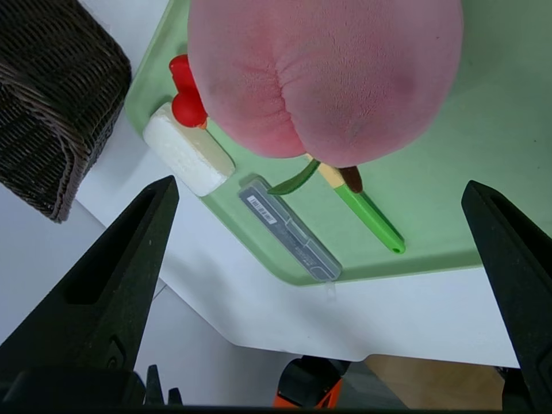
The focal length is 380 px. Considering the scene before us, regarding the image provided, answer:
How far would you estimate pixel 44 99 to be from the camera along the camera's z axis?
263 mm

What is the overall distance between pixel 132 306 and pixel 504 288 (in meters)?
0.097

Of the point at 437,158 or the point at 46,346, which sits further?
the point at 437,158

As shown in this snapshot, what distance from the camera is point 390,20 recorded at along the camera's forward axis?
13.3 cm

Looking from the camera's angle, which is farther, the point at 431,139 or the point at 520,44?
the point at 431,139

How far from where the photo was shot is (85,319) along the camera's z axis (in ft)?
0.245

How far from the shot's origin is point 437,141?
229mm

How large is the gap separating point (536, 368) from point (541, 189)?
0.526 feet

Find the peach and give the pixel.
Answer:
(324, 74)

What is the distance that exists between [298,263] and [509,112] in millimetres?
263

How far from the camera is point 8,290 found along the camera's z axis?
64.8 centimetres

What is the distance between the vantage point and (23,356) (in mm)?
67

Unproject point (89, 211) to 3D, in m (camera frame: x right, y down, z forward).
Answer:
(-0.374, 0.009, 0.761)

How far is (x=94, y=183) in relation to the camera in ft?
2.123

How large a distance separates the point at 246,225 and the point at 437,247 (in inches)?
8.52

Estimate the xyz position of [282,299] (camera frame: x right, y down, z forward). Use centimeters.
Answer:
(0.8, 12.4, 49.8)

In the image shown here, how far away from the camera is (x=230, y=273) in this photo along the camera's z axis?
21.64 inches

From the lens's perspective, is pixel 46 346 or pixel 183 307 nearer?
pixel 46 346
